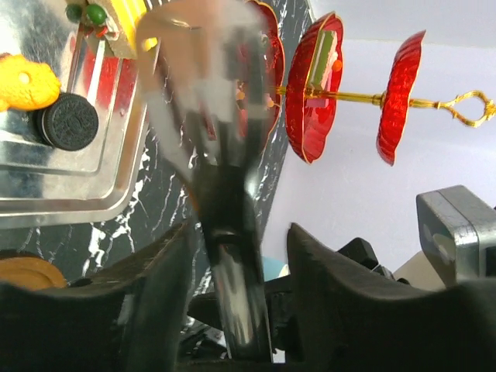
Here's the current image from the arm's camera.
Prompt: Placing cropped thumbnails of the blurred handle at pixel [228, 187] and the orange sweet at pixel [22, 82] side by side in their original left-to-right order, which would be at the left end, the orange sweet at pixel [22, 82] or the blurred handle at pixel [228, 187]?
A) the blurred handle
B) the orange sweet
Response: B)

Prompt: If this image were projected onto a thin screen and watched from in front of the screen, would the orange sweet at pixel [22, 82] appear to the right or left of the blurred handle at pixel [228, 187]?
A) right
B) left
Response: B)

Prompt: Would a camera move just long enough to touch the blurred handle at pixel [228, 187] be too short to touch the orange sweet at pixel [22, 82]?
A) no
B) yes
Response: B)

